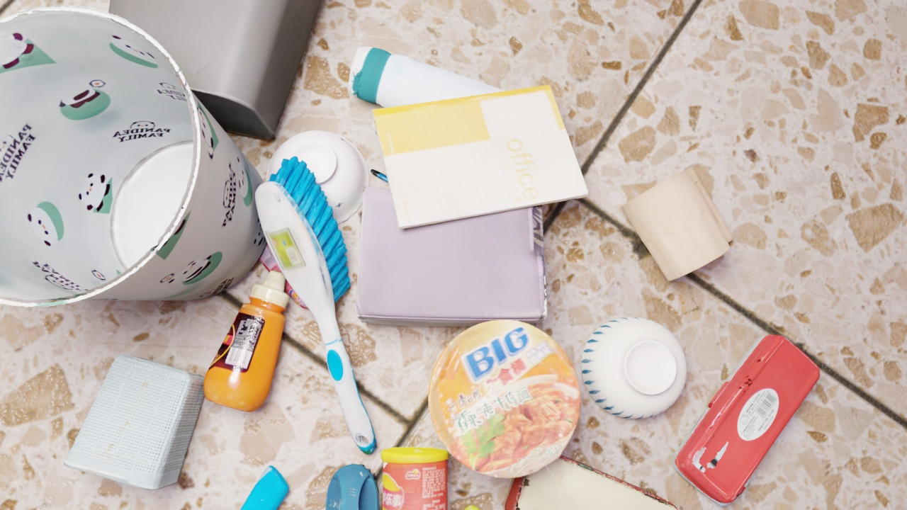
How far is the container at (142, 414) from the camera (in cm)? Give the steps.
Edges: (158, 363), (120, 482)
True span ~ 12.6 cm
Span in the image = sqrt((158 - 120)**2 + (482 - 363)**2) = 125 px
Focal length ~ 650 px
Depth = focal length * true span / span in the image = 650 * 12.6 / 125 = 65.5 cm
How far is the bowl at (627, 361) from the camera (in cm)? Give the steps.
Edges: (580, 367), (687, 367)
True span ~ 11.9 cm
Span in the image = 687 - 580 = 107 px
Depth = focal length * true span / span in the image = 650 * 11.9 / 107 = 72.3 cm
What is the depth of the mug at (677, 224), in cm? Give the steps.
Edges: (655, 184), (704, 266)
True span ~ 11.1 cm
Span in the image = sqrt((704 - 655)**2 + (266 - 184)**2) = 96 px
Depth = focal length * true span / span in the image = 650 * 11.1 / 96 = 75.2 cm
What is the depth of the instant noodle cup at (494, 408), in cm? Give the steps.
Edges: (505, 320), (506, 478)
True span ~ 16.6 cm
Span in the image = sqrt((506 - 505)**2 + (478 - 320)**2) = 158 px
Depth = focal length * true span / span in the image = 650 * 16.6 / 158 = 68.3 cm
